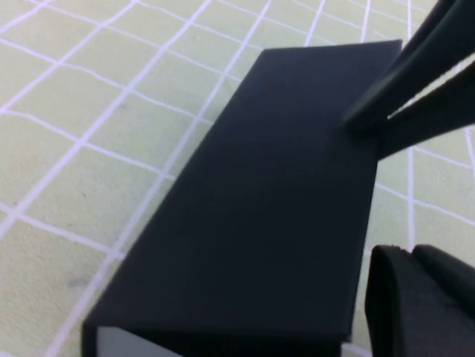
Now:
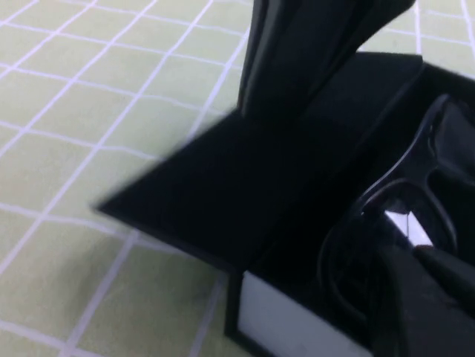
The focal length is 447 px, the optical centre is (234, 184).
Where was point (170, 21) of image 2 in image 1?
out of view
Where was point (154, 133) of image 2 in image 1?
[67, 105]
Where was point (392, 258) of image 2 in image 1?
on the gripper
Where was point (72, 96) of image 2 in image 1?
out of view
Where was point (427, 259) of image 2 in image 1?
on the gripper
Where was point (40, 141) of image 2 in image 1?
out of view
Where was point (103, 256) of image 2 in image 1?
out of view
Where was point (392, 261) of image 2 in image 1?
on the gripper
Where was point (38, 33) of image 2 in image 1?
out of view
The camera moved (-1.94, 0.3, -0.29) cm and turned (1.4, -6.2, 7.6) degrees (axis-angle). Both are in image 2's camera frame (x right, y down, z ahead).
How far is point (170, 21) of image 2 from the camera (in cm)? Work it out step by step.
Match in image 1: out of view, so can't triangulate
Depth by eye ≈ 31.6 cm
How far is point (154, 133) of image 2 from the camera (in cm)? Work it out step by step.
Match in image 1: (67, 105)
Lens distortion: small
With the camera's turn undone = (67, 105) rotated by (-1.4, 6.2, -7.6) degrees = (113, 137)
Parallax in x = 113 - 154 = -41 px
Pixels from centre = 113 - 234 = -121 px
Depth = (focal length · move right - pixels from centre · move ahead) / parallax = (447 · (-1.94) - (-121) · (-0.29)) / (-41) = (-867.18 - 35.09) / (-41) = -902.27 / (-41) = 22.0 cm
